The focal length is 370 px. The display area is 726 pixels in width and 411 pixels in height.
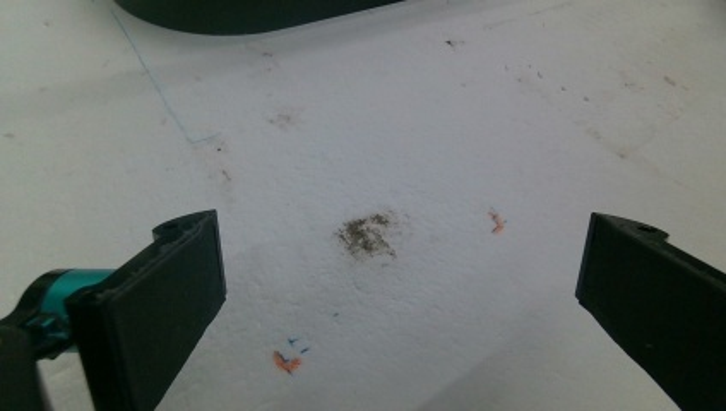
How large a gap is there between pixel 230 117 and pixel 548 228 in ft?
0.503

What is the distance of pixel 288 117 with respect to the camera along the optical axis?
0.182 m

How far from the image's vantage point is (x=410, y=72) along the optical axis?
21.5cm

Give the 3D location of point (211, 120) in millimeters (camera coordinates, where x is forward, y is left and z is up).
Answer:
(175, 72, 40)

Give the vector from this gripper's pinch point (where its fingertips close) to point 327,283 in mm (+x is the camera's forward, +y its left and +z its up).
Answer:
(20, 22, -20)

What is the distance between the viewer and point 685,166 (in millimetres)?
192

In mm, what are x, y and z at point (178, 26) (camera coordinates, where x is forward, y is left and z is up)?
(211, 105, 102)

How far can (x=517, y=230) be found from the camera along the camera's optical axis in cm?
15.7

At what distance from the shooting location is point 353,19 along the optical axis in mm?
243

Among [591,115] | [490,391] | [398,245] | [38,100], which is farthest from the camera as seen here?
[591,115]

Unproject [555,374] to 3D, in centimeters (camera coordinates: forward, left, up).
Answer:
(12.3, -6.4, -5.6)

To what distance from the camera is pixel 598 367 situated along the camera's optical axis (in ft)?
0.413

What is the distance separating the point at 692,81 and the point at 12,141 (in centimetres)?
38.0

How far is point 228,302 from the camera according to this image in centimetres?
12.5

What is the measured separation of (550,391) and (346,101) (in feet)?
0.500

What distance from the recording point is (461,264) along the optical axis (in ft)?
0.472

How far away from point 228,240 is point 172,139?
6.1 centimetres

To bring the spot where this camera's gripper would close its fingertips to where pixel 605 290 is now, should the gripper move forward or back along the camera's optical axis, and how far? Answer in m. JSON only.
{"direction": "back", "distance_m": 0.027}

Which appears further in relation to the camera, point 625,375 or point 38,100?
point 38,100

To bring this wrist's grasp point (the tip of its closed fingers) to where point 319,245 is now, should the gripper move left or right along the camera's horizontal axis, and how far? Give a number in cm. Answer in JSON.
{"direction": "left", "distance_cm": 2.6}

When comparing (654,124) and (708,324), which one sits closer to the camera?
(708,324)

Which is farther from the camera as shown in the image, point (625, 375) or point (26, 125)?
point (26, 125)

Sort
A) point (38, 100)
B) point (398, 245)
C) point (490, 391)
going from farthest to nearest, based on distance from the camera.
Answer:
point (38, 100) > point (398, 245) > point (490, 391)

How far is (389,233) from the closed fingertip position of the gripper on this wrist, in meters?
0.035

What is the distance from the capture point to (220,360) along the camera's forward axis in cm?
11.5

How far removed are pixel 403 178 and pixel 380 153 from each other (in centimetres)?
1.8

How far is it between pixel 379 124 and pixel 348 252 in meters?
0.075
